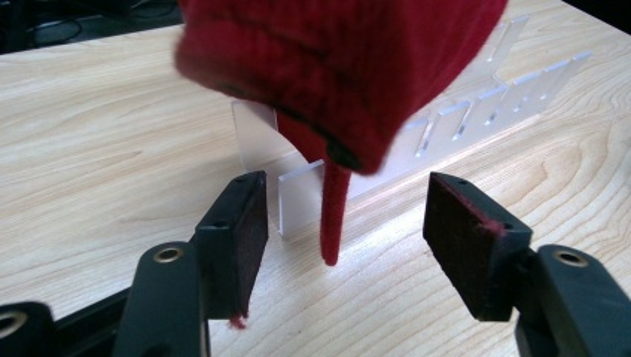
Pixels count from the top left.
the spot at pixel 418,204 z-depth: 11 inches
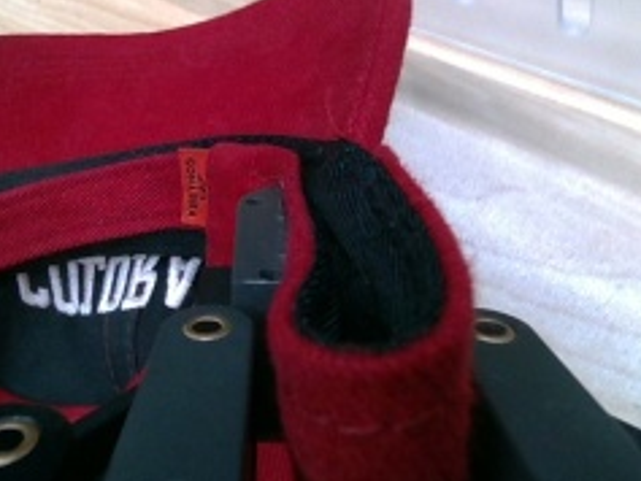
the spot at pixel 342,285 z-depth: 3 inches
